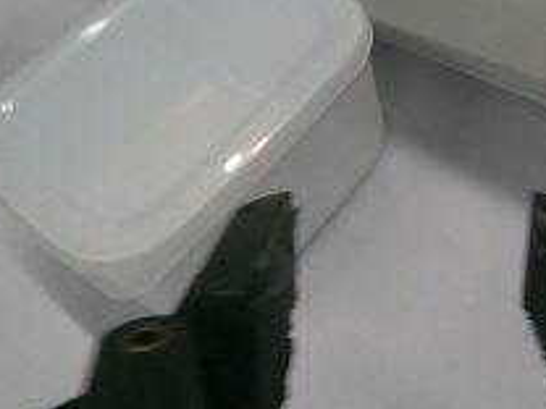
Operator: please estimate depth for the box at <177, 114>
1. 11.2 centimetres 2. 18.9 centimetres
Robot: 2
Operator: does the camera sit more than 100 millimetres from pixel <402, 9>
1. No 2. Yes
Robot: 2
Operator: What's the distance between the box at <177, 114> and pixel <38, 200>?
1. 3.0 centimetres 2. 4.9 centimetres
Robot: 2
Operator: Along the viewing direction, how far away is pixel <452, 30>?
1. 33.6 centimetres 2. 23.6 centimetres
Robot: 2
